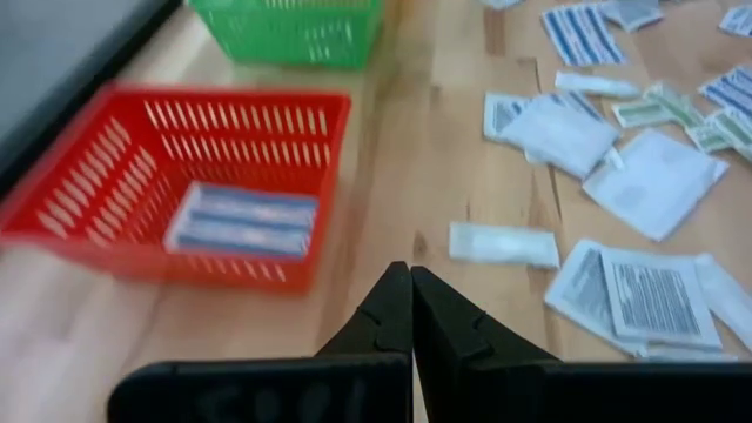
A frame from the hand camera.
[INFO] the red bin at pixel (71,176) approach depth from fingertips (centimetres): 10
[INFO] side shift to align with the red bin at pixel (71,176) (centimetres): 18 to the left
